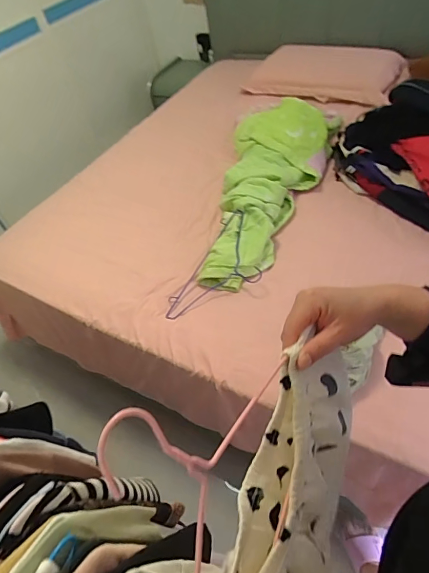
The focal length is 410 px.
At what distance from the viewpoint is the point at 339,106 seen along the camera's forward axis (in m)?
1.80

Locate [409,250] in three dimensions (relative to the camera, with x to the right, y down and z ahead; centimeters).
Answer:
(60.2, -11.2, 125.3)

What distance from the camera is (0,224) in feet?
8.32

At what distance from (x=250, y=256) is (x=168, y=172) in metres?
0.63

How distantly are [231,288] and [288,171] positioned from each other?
0.51 meters

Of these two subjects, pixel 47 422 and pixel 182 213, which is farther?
pixel 182 213

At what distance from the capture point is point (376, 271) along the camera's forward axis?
4.318ft

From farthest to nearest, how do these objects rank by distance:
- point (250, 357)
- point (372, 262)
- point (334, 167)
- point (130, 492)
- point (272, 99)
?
point (272, 99), point (334, 167), point (372, 262), point (250, 357), point (130, 492)

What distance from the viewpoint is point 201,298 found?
1242mm

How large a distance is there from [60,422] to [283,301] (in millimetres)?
1081

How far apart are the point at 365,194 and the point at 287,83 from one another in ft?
2.95

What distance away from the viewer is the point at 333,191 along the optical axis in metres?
1.46

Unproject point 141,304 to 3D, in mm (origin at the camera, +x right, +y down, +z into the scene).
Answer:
(-224, 56, 1244)

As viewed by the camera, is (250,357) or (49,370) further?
(49,370)

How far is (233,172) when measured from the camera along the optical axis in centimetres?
148.7

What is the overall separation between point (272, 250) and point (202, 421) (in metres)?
0.60

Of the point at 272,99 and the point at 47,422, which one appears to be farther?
the point at 272,99

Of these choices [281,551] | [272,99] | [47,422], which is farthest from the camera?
[272,99]

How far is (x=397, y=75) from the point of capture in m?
1.87

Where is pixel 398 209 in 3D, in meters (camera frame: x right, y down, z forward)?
(0.592, -0.247, 1.307)

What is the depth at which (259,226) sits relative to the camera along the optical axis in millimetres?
1306

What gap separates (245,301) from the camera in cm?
121.5

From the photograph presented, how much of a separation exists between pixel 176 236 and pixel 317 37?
1370mm
